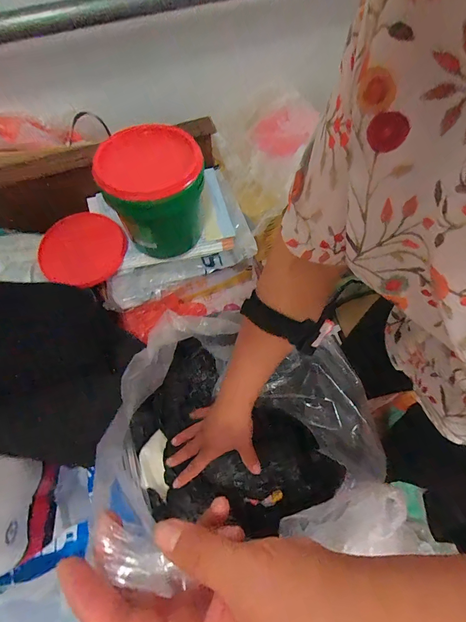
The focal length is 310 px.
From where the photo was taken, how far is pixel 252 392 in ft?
1.301

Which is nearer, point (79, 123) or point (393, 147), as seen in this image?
point (393, 147)

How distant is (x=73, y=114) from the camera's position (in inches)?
27.89

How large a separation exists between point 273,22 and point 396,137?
0.864 m

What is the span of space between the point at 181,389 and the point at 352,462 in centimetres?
32.5

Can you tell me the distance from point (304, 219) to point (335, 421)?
30.5 cm

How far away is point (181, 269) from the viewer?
0.699m

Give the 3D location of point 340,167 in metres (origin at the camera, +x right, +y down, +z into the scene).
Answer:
(0.082, -0.109, 0.239)

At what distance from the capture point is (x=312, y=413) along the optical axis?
46.2 cm

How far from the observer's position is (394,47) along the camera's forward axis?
0.169 m

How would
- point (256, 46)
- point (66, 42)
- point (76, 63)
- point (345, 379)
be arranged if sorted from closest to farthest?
point (345, 379)
point (66, 42)
point (76, 63)
point (256, 46)

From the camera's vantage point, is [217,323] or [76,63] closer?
[217,323]

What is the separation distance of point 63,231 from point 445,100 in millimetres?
721

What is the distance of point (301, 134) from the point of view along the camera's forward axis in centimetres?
81.0

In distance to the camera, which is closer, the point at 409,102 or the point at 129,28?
the point at 409,102

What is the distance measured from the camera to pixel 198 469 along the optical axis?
435 millimetres

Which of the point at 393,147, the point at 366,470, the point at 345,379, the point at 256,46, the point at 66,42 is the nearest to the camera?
the point at 393,147

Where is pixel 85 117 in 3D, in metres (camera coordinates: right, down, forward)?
(-0.334, -0.437, 0.709)

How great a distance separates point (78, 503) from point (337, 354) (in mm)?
556

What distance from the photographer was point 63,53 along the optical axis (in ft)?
2.069

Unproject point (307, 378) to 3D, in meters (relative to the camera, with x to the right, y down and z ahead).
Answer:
(0.109, 0.098, 0.459)

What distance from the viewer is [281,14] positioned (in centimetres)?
78.7

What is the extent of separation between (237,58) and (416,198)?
0.840 m
